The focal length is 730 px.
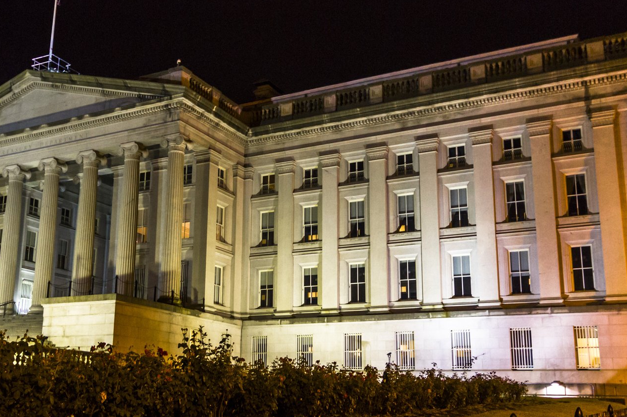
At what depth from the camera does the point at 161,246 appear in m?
39.9

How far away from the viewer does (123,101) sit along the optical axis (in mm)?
42677

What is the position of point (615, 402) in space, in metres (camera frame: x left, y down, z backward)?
(-13.10, 8.49, -33.17)

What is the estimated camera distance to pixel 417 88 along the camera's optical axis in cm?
4469

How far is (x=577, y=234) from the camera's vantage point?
3935cm

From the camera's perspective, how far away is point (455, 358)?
1570 inches

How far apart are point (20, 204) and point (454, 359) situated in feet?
92.1

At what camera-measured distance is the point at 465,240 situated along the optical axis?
41768 millimetres

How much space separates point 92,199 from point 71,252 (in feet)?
34.9

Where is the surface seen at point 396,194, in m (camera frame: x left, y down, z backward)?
(-4.93, -0.83, -44.59)

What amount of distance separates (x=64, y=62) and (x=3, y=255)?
48.4ft

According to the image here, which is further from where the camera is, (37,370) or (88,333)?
(88,333)

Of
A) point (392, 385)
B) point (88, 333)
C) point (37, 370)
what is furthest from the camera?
point (88, 333)

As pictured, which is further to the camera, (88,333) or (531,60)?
(531,60)

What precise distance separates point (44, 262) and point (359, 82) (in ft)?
73.7

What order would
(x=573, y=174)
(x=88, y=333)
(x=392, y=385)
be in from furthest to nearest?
1. (x=573, y=174)
2. (x=88, y=333)
3. (x=392, y=385)

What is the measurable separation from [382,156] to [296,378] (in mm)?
28661

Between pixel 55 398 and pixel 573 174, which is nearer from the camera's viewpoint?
pixel 55 398

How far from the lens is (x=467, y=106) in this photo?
42.9m

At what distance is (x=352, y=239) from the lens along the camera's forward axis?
4455 cm

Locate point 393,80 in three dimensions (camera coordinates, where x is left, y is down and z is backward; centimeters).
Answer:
(-481, -786, -4561)

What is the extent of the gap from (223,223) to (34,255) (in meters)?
13.9

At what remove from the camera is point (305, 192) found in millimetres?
46559
